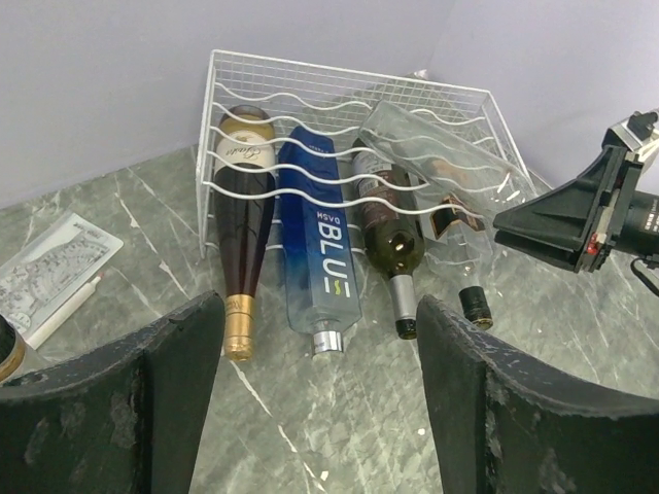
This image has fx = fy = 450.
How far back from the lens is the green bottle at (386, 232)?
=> 52.3 cm.
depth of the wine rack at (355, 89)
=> 57.2 cm.
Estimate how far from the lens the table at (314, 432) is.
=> 43.8 cm.
